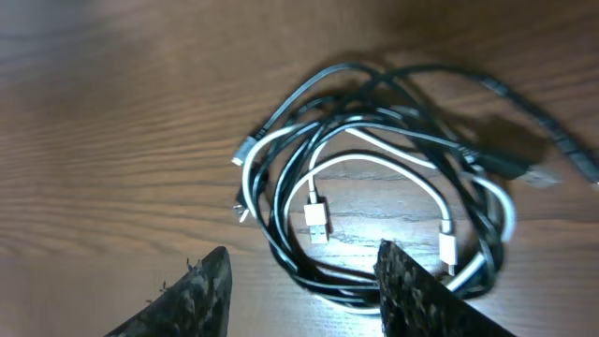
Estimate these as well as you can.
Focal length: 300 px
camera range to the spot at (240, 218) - 23.0cm
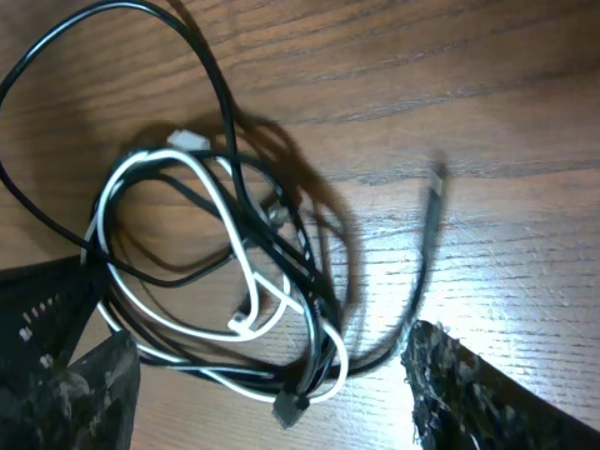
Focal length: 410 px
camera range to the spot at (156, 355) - 25.5cm
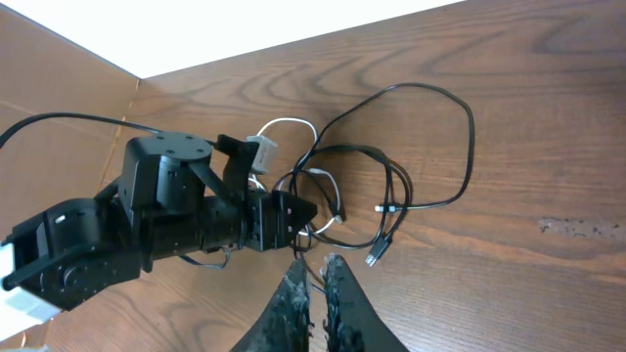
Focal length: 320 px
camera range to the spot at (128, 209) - 27.1cm
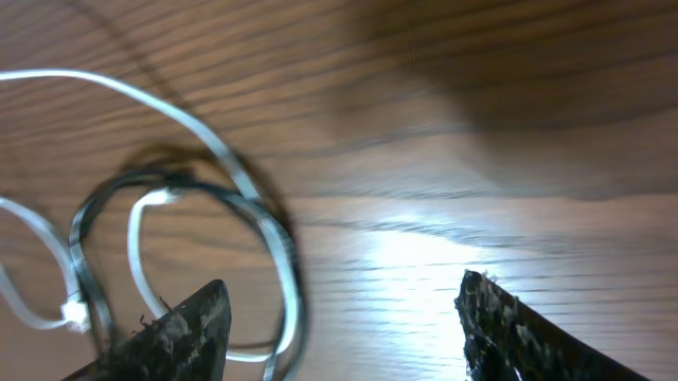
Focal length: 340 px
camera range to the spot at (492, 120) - 11.9cm
